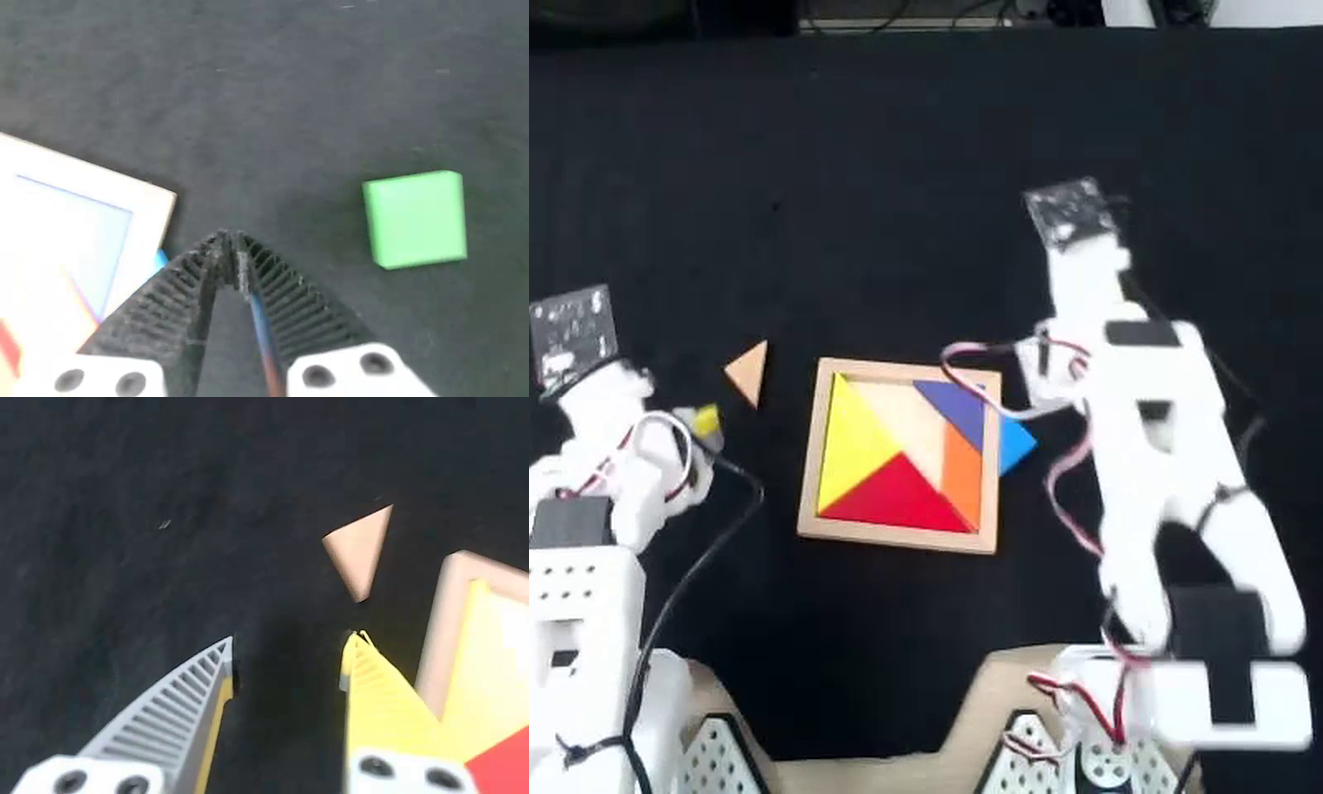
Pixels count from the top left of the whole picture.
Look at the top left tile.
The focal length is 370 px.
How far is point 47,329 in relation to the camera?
5.85 inches

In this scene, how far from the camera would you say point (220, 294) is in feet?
0.52

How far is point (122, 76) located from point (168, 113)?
0.88 inches

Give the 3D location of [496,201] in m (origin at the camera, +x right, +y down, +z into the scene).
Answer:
(0.103, 0.004, 0.163)

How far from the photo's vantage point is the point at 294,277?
0.340ft

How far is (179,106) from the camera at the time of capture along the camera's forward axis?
0.492 ft

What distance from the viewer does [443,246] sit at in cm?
15.4

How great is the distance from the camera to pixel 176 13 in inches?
5.79

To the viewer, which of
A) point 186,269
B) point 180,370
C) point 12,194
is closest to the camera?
point 180,370

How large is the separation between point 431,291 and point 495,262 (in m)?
0.03

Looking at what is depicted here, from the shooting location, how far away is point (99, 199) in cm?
14.7

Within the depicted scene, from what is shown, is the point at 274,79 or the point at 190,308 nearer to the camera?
the point at 190,308

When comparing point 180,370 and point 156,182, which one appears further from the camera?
point 156,182

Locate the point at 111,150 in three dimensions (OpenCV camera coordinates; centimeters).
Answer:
(-5.9, -1.7, 15.0)

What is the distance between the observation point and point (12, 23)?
0.14m

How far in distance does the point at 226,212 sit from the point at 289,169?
3.2cm

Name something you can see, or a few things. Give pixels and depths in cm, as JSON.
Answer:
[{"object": "green square", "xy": [416, 218], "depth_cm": 15.2}]

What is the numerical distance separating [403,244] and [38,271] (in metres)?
0.14
